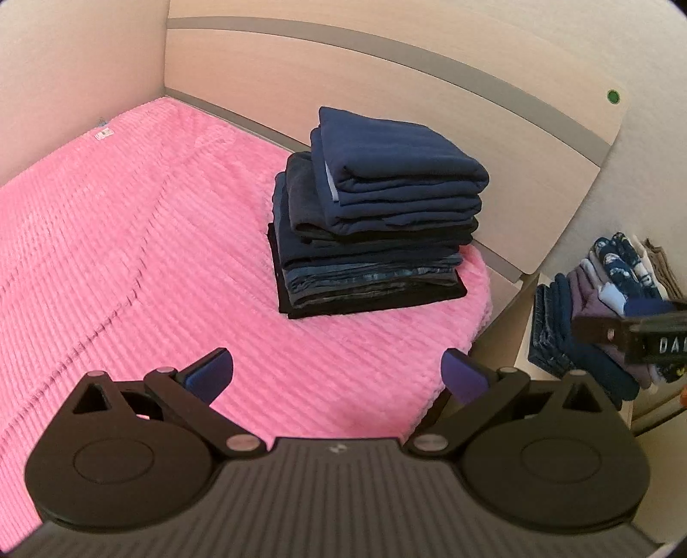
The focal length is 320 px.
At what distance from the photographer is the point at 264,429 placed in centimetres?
42.5

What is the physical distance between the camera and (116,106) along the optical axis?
91.3cm

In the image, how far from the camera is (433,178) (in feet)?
1.345

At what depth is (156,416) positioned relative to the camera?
0.072 metres

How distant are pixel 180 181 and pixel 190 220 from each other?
17.5 cm

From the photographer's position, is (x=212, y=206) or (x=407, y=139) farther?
(x=212, y=206)

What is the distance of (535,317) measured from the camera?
0.581 metres

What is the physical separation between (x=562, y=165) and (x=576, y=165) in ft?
0.094

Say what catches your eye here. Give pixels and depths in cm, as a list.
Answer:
- beige headboard (429,86): 56.2 cm
- pink ribbed bedspread (142,266): 57.3 cm

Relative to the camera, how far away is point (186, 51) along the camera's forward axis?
36.94 inches

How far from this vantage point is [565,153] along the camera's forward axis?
18.04 inches

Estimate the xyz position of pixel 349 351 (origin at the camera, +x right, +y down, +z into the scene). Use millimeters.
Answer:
(16, 132, 506)

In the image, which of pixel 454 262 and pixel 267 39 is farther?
pixel 267 39

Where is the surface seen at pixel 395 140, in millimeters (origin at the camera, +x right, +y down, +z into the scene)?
(80, -188, 426)

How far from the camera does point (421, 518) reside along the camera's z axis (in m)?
0.039

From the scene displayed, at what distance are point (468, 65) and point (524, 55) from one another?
120 millimetres

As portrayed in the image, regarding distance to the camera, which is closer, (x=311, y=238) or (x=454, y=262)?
(x=311, y=238)

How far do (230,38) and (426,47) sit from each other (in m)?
0.669
